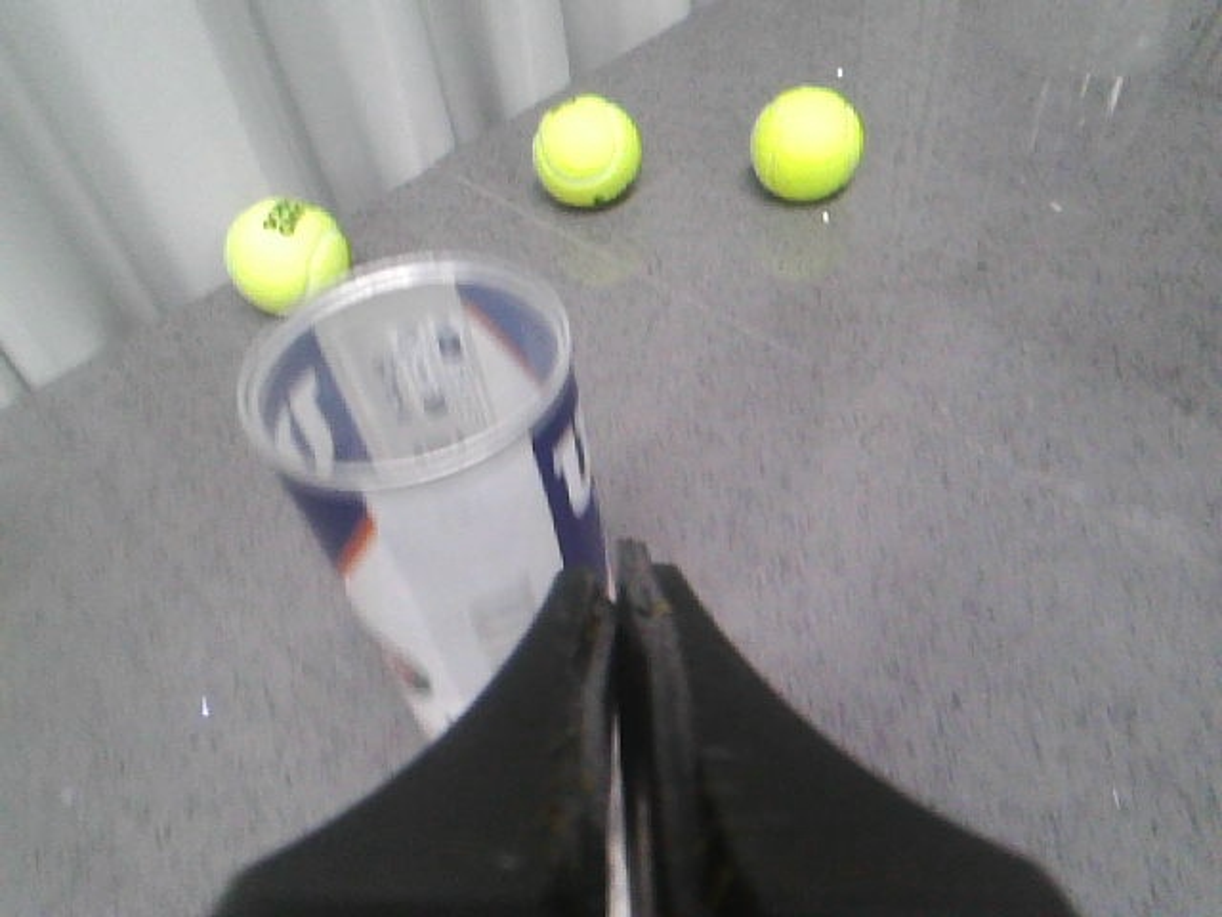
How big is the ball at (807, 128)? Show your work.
Real size ≈ 6.5 cm
Endpoints: (807, 86), (807, 201)
Apparent size = 201 - 86 = 115 px
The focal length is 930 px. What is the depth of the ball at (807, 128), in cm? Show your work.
Distance from the camera = focal length * real size / apparent size = 930 * 6.5 / 115 = 52.6 cm
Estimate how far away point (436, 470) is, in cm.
18.3
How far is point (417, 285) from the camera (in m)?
0.220
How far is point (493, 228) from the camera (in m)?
0.591
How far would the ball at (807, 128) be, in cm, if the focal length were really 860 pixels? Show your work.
Distance from the camera = focal length * real size / apparent size = 860 * 6.5 / 115 = 48.6 cm
